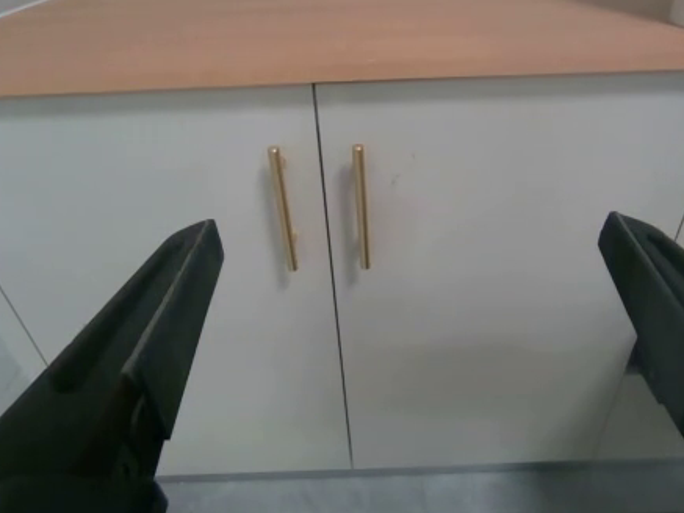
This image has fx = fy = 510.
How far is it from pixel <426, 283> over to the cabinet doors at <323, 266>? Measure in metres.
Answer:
The distance is about 0.126 meters.
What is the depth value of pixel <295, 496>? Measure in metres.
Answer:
Close to 0.937 meters.
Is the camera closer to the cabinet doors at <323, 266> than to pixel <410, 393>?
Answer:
yes
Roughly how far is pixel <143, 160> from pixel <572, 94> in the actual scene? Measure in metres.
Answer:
Somewhere around 0.426 meters.
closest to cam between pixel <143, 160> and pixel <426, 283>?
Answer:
That's pixel <143, 160>.
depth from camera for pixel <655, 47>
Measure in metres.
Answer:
I'd estimate 0.456 meters.
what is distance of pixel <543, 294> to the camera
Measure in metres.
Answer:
Roughly 0.626 meters from the viewpoint.
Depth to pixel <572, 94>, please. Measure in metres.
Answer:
About 0.472 meters.
